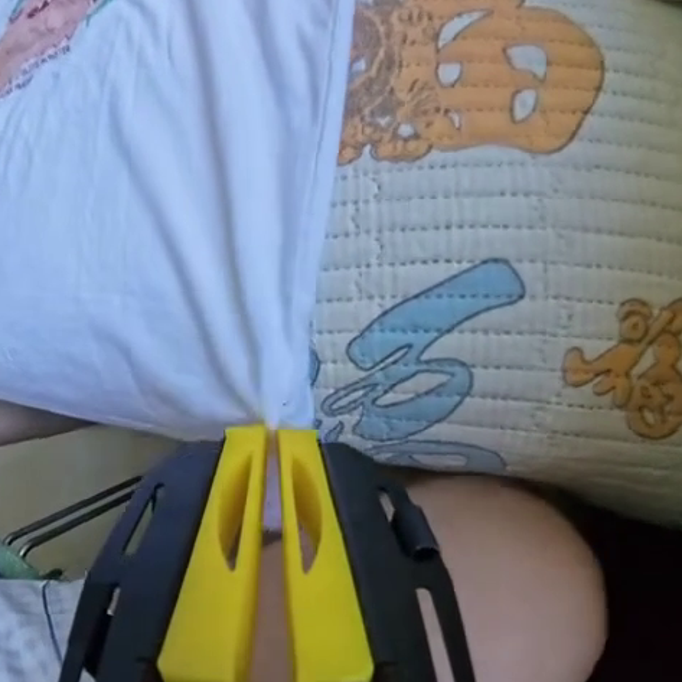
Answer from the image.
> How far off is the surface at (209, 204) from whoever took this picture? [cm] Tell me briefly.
Depth: 17 cm.
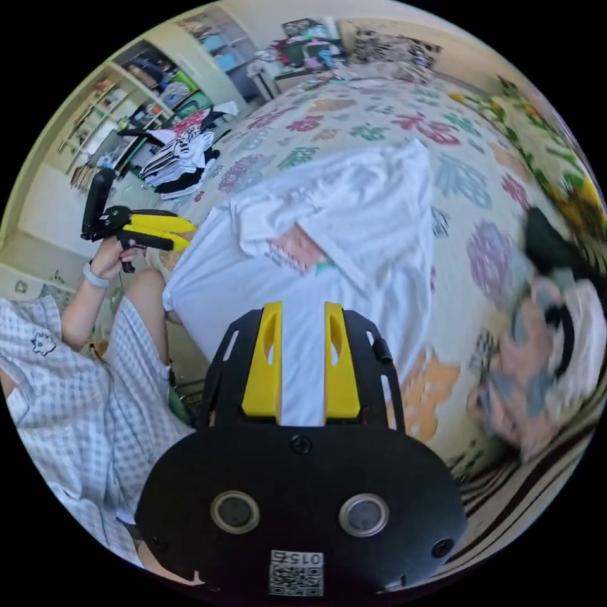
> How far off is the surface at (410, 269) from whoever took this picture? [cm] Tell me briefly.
Depth: 23 cm.
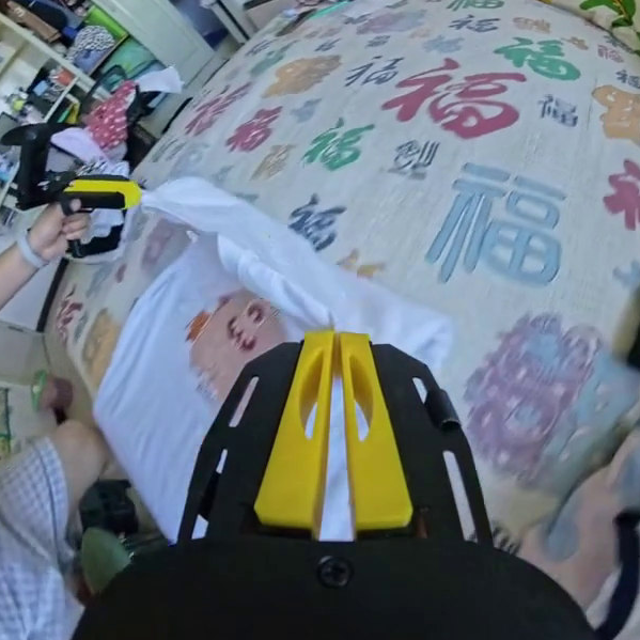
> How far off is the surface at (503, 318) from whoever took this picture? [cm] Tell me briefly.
Depth: 23 cm.
